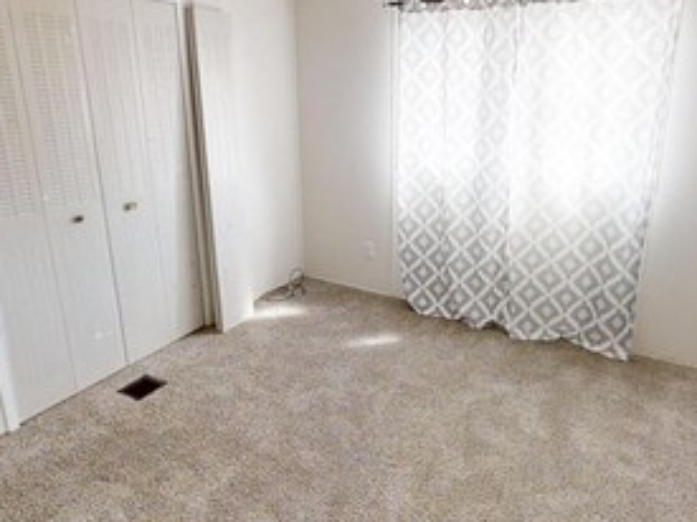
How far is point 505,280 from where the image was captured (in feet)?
11.1

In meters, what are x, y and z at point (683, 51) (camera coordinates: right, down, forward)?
(1.63, -1.00, 2.67)

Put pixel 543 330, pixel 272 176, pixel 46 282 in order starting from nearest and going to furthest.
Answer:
1. pixel 46 282
2. pixel 543 330
3. pixel 272 176

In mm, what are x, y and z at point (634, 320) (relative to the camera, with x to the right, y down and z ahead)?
(1620, 341, 3044)

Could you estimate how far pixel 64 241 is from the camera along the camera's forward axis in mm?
2701

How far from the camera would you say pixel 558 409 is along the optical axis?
2.62 metres

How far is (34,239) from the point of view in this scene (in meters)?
2.56

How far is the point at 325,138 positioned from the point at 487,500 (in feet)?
8.86

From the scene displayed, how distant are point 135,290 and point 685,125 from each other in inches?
117

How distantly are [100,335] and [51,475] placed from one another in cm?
82

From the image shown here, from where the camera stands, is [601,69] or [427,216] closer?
[601,69]

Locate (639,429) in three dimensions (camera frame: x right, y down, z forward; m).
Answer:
(1.33, 0.77, 2.43)

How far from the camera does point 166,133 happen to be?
3.14 meters

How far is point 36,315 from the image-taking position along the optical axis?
2.62 meters

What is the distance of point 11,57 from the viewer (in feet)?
7.84

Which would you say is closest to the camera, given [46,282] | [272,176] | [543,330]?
[46,282]

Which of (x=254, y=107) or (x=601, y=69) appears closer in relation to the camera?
(x=601, y=69)

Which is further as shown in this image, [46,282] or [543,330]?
[543,330]

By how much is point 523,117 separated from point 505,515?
2.13 m

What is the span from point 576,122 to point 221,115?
2.02 meters

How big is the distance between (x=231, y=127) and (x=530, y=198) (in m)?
1.84

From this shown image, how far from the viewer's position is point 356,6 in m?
3.61

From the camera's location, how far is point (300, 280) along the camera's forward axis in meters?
4.30
